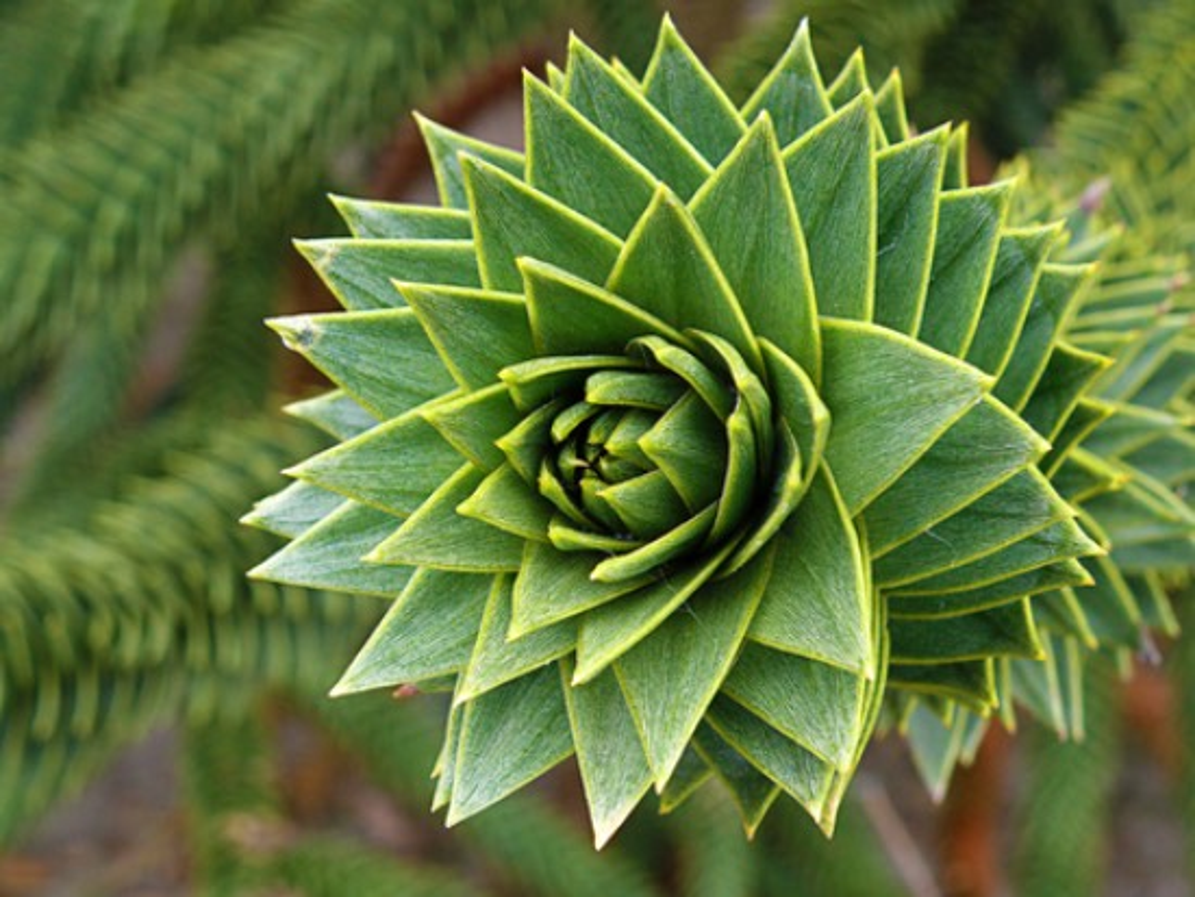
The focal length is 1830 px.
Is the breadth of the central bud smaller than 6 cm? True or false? true
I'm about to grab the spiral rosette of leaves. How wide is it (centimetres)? 10.1 cm
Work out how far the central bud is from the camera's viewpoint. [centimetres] 20.3 cm
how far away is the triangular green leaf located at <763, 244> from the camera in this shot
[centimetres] 20.6 cm
